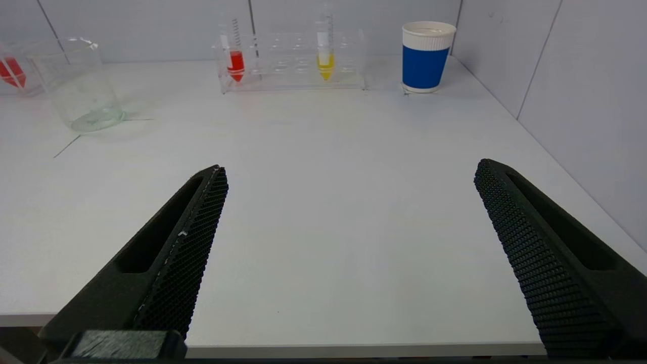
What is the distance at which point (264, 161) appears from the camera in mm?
379

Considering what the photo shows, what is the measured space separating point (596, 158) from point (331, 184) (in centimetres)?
25.4

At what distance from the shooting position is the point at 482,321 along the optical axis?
8.62 inches

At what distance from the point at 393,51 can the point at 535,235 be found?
656 millimetres

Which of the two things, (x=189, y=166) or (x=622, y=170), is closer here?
(x=622, y=170)

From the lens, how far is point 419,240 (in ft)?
0.91

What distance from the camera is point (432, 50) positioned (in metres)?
0.47

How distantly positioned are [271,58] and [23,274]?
475 mm

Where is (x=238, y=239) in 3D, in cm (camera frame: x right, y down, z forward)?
(-7.5, 4.6, 28.5)

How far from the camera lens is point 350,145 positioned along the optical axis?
40.0 cm

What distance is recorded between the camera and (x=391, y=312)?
22.7cm

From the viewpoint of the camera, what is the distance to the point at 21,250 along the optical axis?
280mm

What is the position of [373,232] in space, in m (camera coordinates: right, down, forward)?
(0.041, 0.040, 0.287)

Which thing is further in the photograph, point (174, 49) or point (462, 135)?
point (174, 49)

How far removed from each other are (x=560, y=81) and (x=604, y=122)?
8.1 cm

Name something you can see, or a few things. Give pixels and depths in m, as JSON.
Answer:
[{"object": "yellow tube", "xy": [325, 63], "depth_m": 0.517}]

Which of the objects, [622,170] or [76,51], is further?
[76,51]

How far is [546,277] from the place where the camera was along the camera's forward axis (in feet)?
0.27
